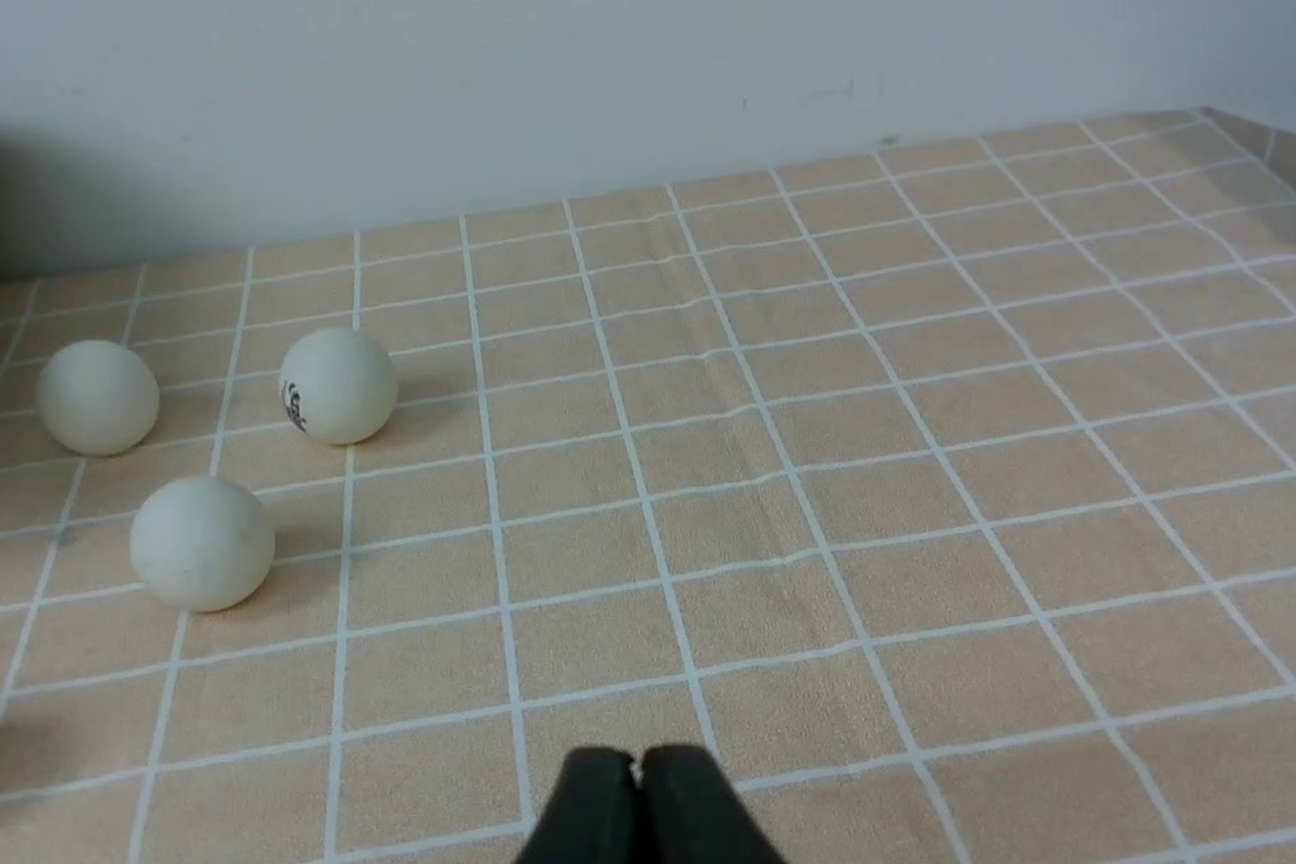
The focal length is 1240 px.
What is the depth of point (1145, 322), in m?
0.441
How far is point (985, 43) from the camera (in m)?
0.554
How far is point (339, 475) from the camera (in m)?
0.420
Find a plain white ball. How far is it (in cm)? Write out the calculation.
Pixel: (96, 395)
Endpoints: (97, 340), (97, 454)
Apparent span = 454 - 340 = 114 px
Physical span ~ 3.9 cm
Distance from the camera = focal length * physical span / apparent span = 1240 * 3.9 / 114 = 42.4 cm
